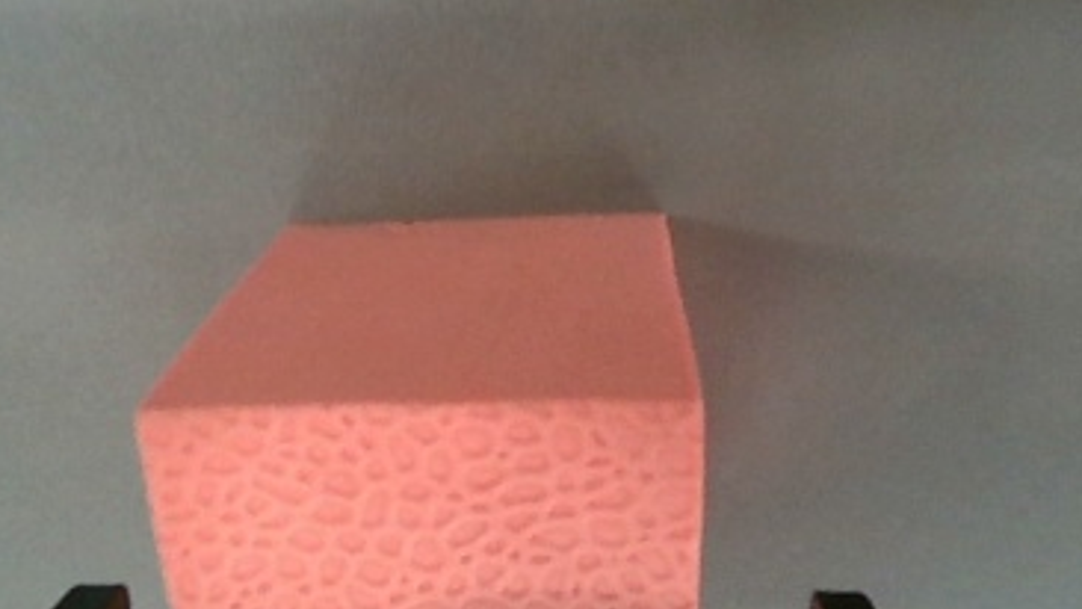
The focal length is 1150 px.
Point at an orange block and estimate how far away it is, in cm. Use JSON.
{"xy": [427, 539], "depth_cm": 12.0}
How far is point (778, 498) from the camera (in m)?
0.185
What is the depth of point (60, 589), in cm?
19.9
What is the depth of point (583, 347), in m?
0.126
